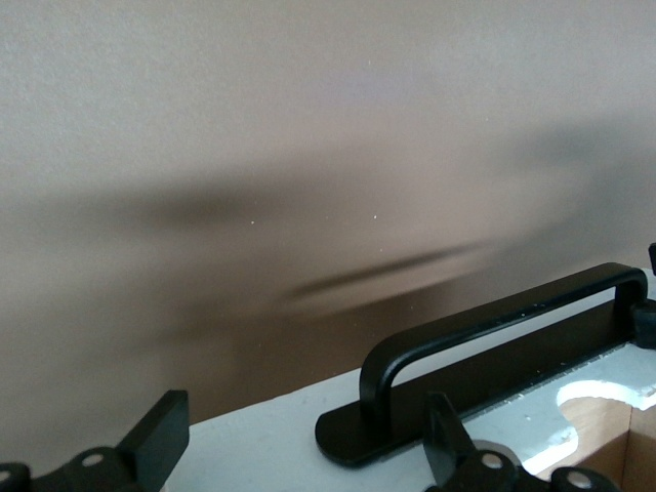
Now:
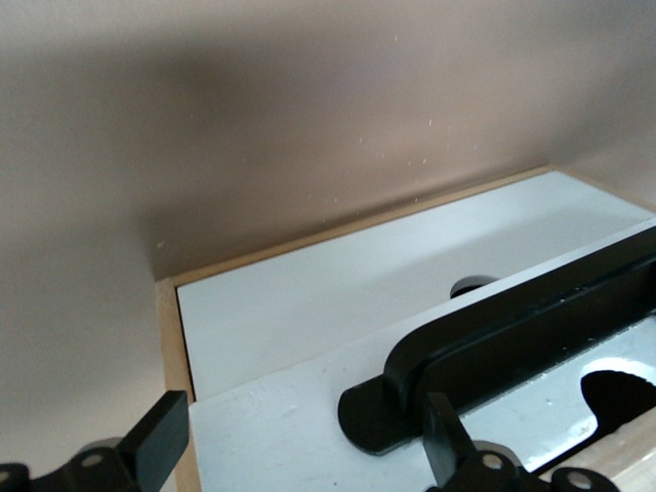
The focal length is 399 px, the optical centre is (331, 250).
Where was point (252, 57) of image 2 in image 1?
[272, 270]
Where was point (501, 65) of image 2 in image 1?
[465, 261]
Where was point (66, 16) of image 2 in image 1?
[145, 255]
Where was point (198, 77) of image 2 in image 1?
[230, 286]
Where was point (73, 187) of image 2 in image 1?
[121, 371]
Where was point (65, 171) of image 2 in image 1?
[118, 360]
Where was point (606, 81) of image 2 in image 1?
[553, 266]
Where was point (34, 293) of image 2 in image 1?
hidden
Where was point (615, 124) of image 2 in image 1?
hidden
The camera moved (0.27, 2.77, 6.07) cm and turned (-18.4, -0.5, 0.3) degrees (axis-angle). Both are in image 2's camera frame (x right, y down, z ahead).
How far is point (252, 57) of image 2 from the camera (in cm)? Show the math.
Match in image 1: (272, 270)
Lens distortion: small
Without the rotation = (272, 270) rotated by (18.4, 0.5, -0.3) degrees = (273, 139)
Shift in y = 139 - 57 = 82 px
Pixels from centre = 139 - 250 = -111 px
Depth = (focal length * move down - pixels from centre * move ahead) / shift = (399 * 2.77 - (-111) * 6.07) / 82 = (1105.23 - (-673.77)) / 82 = 1779 / 82 = 21.7 cm
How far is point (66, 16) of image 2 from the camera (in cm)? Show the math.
Match in image 1: (145, 255)
Lens distortion: small
Without the rotation = (145, 255) rotated by (18.4, 0.5, -0.3) degrees = (140, 124)
Shift in y = 124 - 16 = 108 px
Pixels from centre = 124 - 250 = -126 px
Depth = (focal length * move down - pixels from centre * move ahead) / shift = (399 * 2.77 - (-126) * 6.07) / 108 = (1105.23 - (-764.82)) / 108 = 1870.05 / 108 = 17.3 cm
